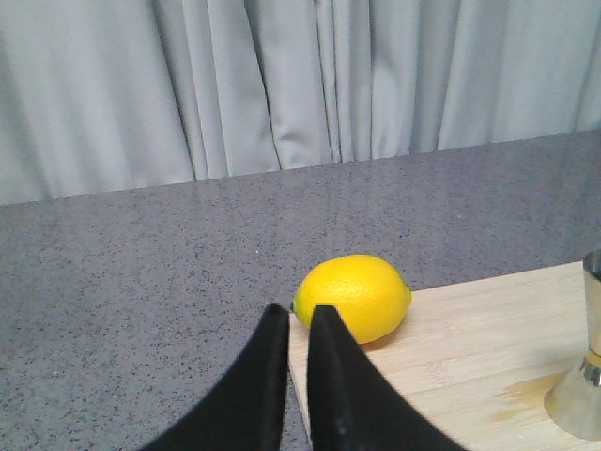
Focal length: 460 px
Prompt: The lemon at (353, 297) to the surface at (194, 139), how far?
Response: 0.398 metres

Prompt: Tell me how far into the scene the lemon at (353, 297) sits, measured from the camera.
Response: 0.331 metres

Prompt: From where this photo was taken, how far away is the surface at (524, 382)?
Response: 0.331 metres

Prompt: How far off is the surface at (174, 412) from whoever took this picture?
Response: 0.337 metres

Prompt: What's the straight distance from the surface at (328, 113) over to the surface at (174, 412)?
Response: 0.444 metres

